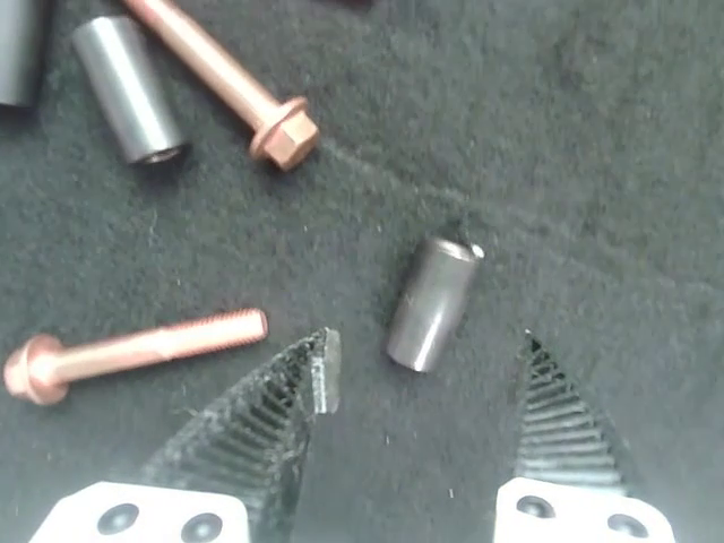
| point column 218, row 462 camera distance | 88 mm |
| point column 455, row 387 depth (from camera) | 167 mm |
| range point column 455, row 387 to point column 218, row 462 | 97 mm |
| point column 484, row 386 distance from viewpoint | 166 mm |
